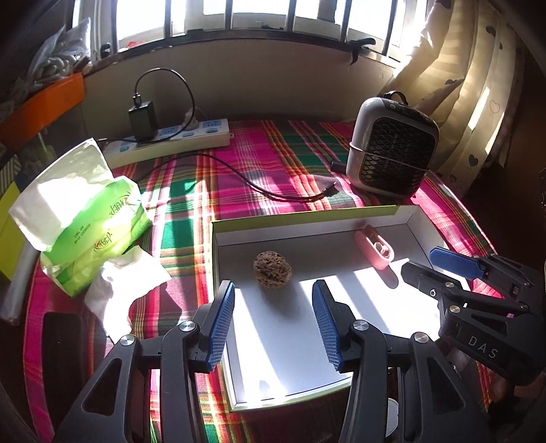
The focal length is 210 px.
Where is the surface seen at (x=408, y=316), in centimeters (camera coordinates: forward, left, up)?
(16.1, -13.2, -8.2)

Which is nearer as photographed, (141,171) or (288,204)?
(288,204)

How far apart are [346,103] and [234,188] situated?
0.435 metres

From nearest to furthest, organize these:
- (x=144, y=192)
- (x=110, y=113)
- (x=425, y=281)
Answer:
(x=425, y=281), (x=144, y=192), (x=110, y=113)

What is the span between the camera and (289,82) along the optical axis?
1.350ft

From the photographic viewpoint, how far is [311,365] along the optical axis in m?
0.134

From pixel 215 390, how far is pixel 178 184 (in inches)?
9.57

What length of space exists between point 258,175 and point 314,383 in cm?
24.8

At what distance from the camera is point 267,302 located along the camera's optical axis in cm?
16.7

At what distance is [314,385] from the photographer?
12.4 centimetres

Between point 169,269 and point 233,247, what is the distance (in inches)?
2.59

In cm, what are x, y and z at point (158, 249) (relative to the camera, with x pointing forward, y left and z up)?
(19.0, 11.5, -1.8)

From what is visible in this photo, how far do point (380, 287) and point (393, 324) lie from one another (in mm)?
40

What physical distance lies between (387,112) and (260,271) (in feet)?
0.724

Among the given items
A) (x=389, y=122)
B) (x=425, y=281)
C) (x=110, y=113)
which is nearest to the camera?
(x=425, y=281)

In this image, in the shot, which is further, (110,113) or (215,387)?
(110,113)

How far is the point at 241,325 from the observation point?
0.499 feet

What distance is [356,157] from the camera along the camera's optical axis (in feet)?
0.789

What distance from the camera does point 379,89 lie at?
1.436 feet

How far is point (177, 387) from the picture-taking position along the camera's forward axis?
4.4cm

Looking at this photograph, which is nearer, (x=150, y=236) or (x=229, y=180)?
(x=150, y=236)

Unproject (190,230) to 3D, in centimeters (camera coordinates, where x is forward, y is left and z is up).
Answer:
(20.9, 8.6, 0.1)

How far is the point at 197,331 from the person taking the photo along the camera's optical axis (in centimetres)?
7.2
